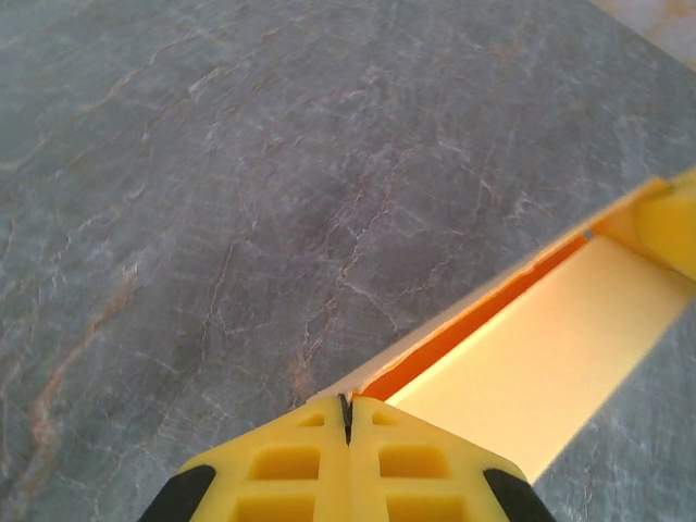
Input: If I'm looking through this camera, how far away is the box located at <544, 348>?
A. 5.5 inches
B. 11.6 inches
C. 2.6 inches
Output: A.
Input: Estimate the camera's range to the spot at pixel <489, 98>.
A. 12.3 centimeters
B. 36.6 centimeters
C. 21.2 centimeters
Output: B.
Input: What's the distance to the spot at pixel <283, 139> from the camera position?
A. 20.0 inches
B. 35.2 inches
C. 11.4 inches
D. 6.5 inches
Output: C.
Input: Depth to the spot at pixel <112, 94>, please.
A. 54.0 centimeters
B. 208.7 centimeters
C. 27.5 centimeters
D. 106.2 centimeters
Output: C.
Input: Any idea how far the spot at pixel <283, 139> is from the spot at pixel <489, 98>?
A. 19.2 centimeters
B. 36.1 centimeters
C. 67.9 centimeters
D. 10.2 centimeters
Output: A.
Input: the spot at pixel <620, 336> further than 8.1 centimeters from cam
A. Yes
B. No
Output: A.
